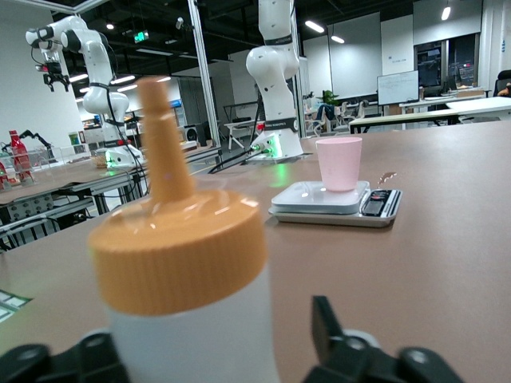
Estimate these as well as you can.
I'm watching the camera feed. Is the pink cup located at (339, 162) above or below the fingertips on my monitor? above
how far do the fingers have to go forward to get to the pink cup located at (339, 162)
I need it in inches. 13.5 inches
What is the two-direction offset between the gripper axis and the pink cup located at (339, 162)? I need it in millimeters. 147 millimeters to the right and 70 millimeters up
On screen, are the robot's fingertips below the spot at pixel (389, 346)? no
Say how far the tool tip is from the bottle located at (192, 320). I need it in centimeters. 8.6 centimeters
